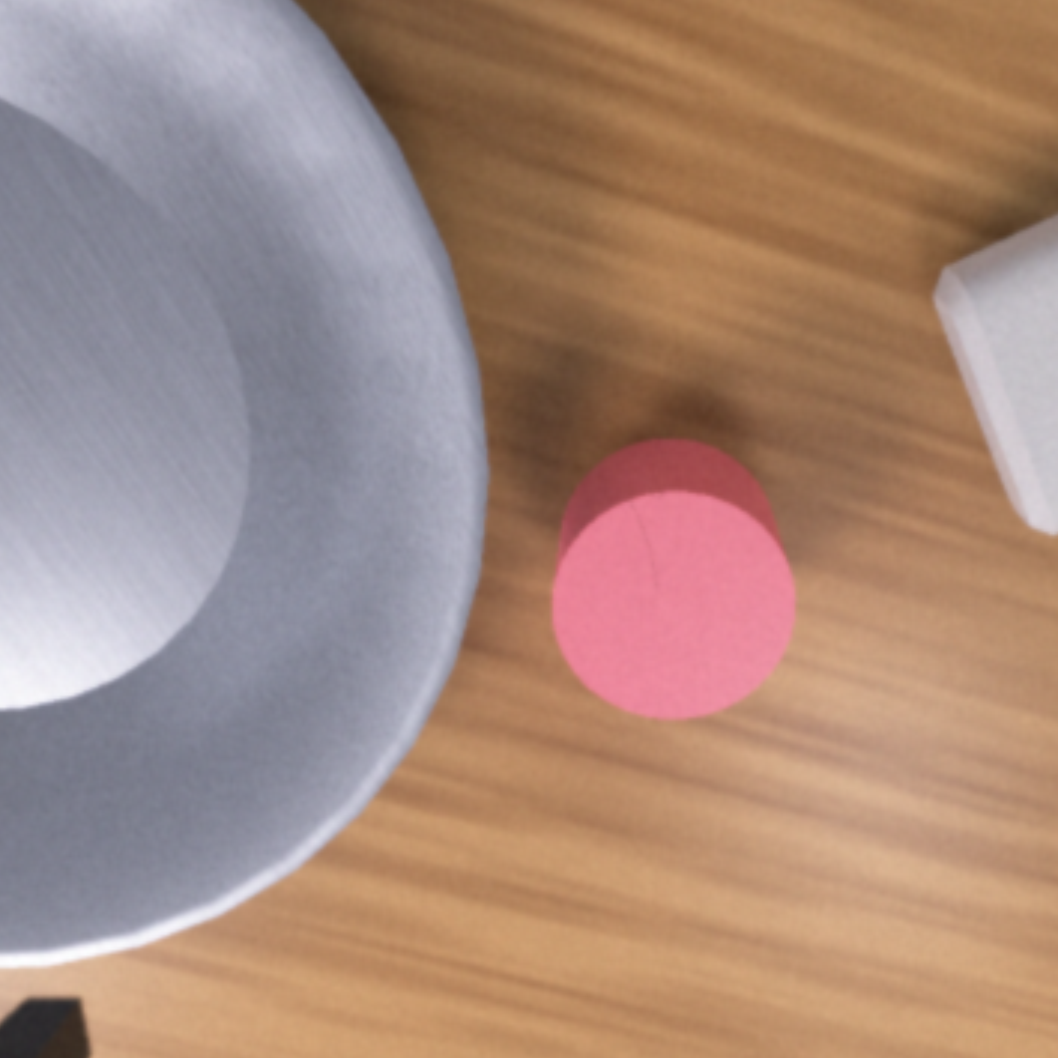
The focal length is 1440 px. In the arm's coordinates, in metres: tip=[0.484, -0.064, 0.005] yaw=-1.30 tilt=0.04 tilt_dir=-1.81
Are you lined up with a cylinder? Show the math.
Cylinder: at (670, 581)
Going straight down, the gripper lands at: (650, 559)
Offset right in the picture ≈ 0.003 m
Offset up in the picture ≈ -0.003 m
Picture right, in the arm's axes = (cos(yaw), sin(yaw)) = (cos(-1.30), sin(-1.30)) = (0.267, -0.964)
Picture up, in the arm's axes = (-sin(yaw), cos(yaw)) = (0.964, 0.267)
Move = offset right × picture right + offset up × picture up = 0.003 × (0.267, -0.964) + (-0.003) × (0.964, 0.267) = (-0.002, -0.004) m
Goal = tip + move = (0.484, -0.064) + (-0.002, -0.004) = (0.482, -0.068) m
Distance to move = √((-0.002)² + (-0.004)²) = 0.004 m
Lined up (within 0.02 m)? 0.004 < 0.02, so yes
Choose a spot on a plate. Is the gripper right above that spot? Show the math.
Plate: at (64, 455)
Going straight down, the gripper lands at: (650, 559)
Offset right in the picture ≈ -0.084 m
Offset up in the picture ≈ 0.008 m
Picture right, in the arm's axes = (cos(yaw), sin(yaw)) = (cos(-1.30), sin(-1.30)) = (0.267, -0.964)
Picture up, in the arm's axes = (-sin(yaw), cos(yaw)) = (0.964, 0.267)
Move = offset right × picture right + offset up × picture up = -0.084 × (0.267, -0.964) + 0.008 × (0.964, 0.267) = (-0.015, 0.083) m
Goal = tip + move = (0.484, -0.064) + (-0.015, 0.083) = (0.469, 0.019) m
Distance to move = √((-0.015)² + 0.083²) = 0.084 m
Lined up (within 0.02 m)? 0.084 ≥ 0.02, so no
